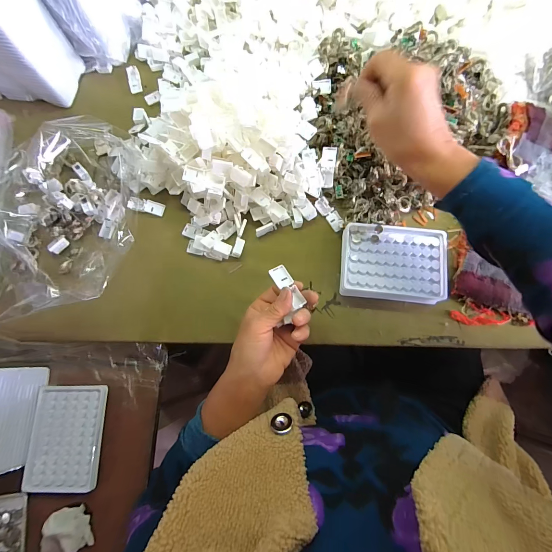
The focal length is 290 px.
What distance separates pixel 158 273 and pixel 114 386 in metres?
0.181

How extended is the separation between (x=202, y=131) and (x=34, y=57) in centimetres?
32.2

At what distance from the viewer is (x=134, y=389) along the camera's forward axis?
0.431 m

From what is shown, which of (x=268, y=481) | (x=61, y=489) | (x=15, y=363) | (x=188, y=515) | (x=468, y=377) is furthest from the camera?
(x=468, y=377)

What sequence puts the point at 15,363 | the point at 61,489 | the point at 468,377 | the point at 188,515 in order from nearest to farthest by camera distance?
1. the point at 188,515
2. the point at 61,489
3. the point at 15,363
4. the point at 468,377

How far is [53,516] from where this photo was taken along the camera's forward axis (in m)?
0.374

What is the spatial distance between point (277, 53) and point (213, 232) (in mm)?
331

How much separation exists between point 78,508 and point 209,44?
704 mm

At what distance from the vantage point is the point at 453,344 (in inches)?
15.26

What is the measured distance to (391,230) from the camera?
0.399 meters

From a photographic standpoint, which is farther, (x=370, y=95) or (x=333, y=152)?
(x=333, y=152)

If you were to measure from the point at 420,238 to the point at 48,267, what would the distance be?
54.9 centimetres

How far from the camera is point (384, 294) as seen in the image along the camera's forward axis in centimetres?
38.3

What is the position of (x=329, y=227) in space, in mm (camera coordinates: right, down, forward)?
(79, -72, 435)

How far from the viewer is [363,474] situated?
28.6 centimetres

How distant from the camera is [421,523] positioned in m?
0.183

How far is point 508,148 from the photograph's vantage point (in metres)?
0.396

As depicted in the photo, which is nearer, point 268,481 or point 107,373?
point 268,481

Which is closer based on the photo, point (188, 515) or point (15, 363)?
point (188, 515)

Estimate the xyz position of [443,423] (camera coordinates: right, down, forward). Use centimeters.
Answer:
(24.2, 21.4, 42.7)

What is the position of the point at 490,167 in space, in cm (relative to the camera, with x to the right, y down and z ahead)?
(19.7, -10.0, 27.0)

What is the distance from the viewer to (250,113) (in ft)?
1.154

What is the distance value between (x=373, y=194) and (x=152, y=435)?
47.0 cm
